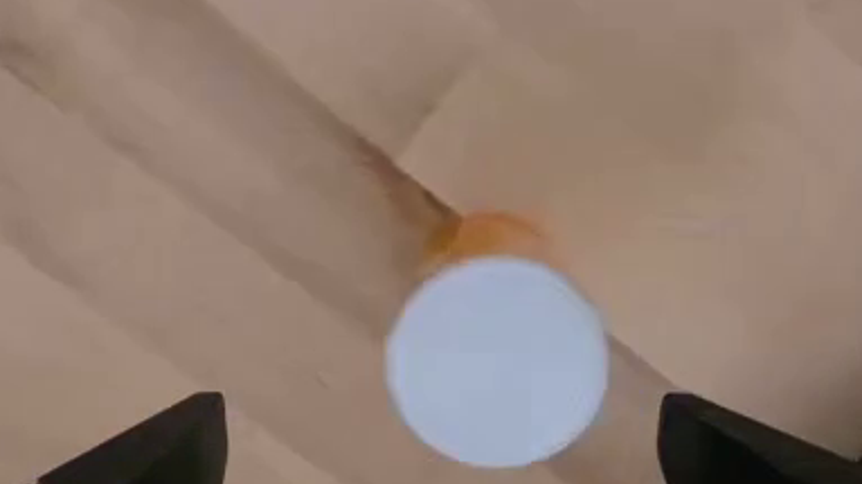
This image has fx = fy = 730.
- Does the white cap measure less than 0.03 meters from side to side? Return a boolean.
- False
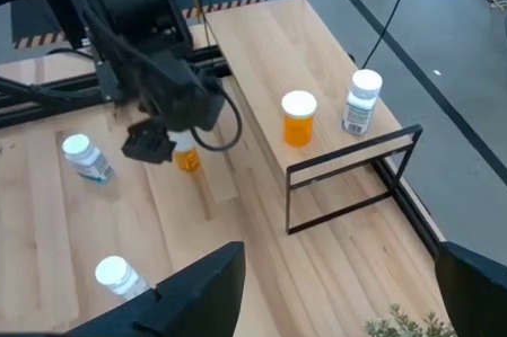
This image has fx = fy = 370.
- Does the white bottle located at (x=366, y=85) measure less than 0.076 meters from side to side? Return a boolean.
- True
